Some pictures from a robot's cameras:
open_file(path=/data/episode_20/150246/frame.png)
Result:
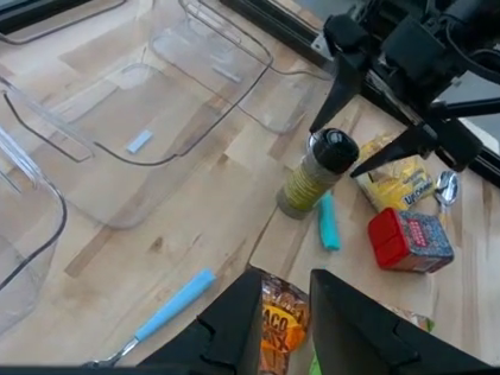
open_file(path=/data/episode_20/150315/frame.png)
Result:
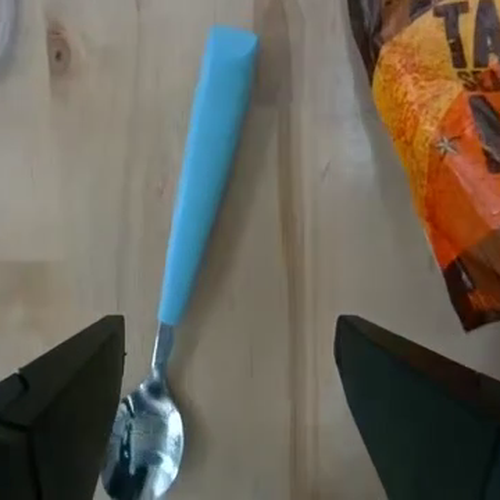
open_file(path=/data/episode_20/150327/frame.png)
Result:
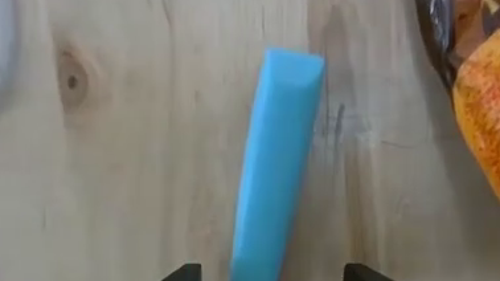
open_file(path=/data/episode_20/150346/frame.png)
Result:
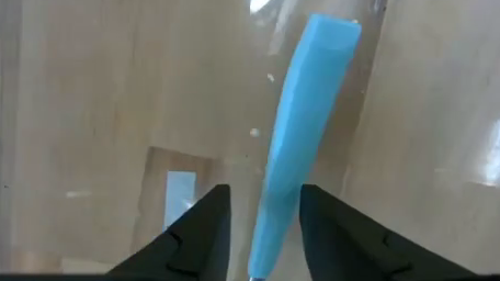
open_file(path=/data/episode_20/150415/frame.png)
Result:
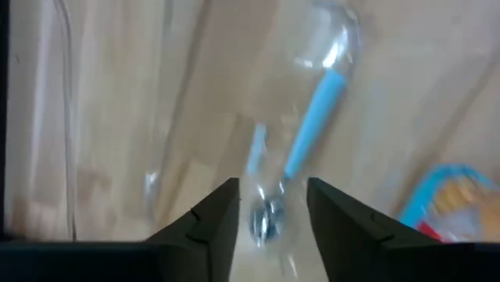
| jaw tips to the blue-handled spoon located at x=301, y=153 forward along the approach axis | 4.1 in. |
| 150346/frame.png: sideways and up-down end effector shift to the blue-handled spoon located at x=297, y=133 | Right: 0.3 in and up: 0.8 in. |
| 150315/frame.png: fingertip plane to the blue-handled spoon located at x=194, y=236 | 1.4 in. |
